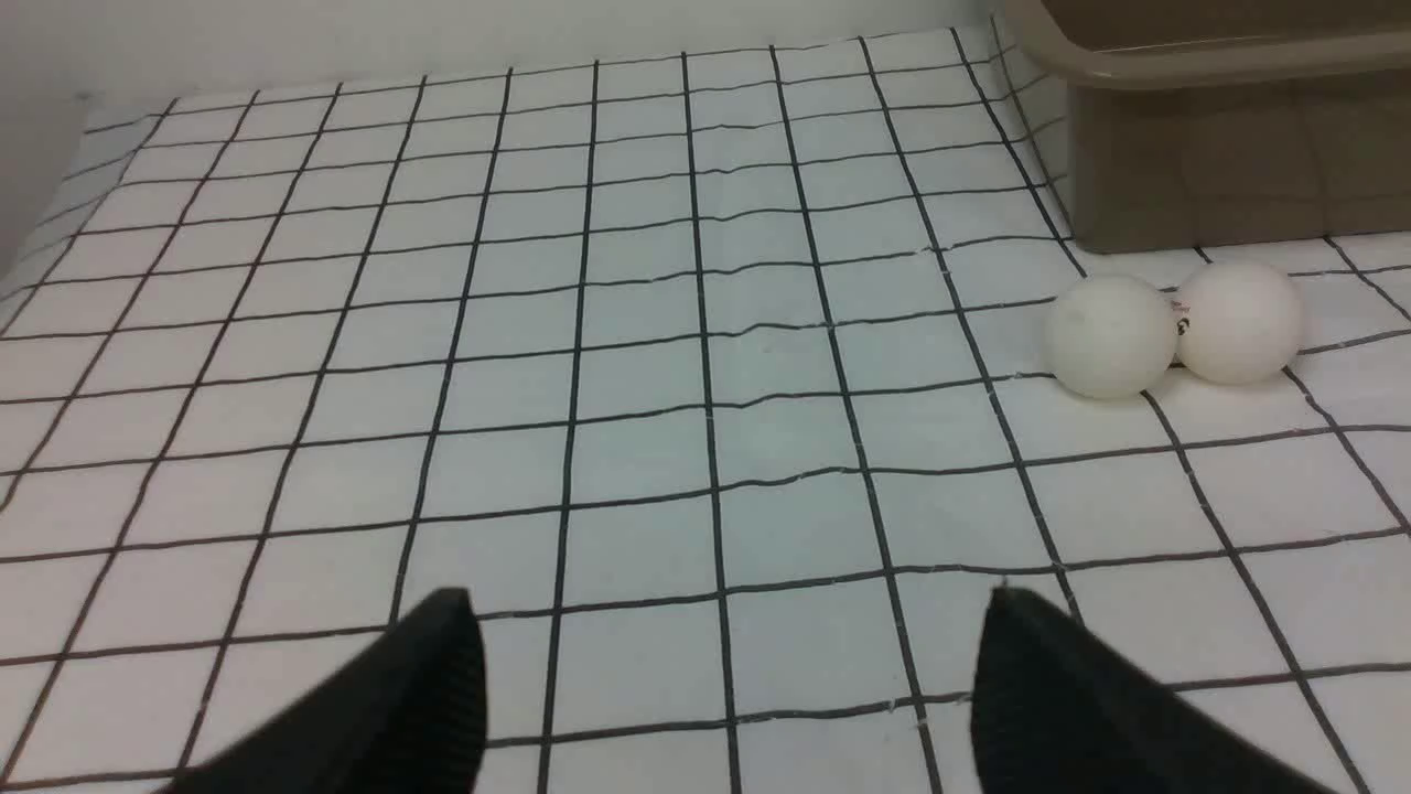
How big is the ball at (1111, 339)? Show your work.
Real size ≈ 3.8 cm
Edge pixels: (1111, 276), (1111, 397)
Size in pixels = 397 − 276 = 121 px
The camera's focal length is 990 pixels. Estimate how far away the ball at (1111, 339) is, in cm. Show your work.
Distance = focal length × real size ÷ size in pixels = 990 × 3.8 ÷ 121 = 31.1 cm
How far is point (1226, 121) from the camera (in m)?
0.327
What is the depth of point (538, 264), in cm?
41.1
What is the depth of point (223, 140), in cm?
51.6
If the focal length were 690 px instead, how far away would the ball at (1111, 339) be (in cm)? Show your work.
Distance = focal length × real size ÷ size in pixels = 690 × 3.8 ÷ 121 = 21.7 cm
